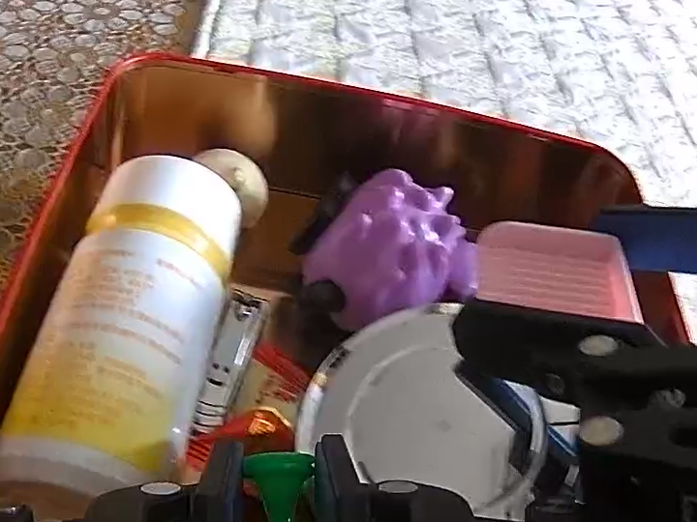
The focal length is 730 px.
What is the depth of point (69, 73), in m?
0.322
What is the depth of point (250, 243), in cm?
25.3
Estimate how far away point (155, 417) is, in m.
0.161
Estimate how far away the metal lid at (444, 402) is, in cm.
18.9
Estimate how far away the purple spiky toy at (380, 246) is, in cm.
22.0
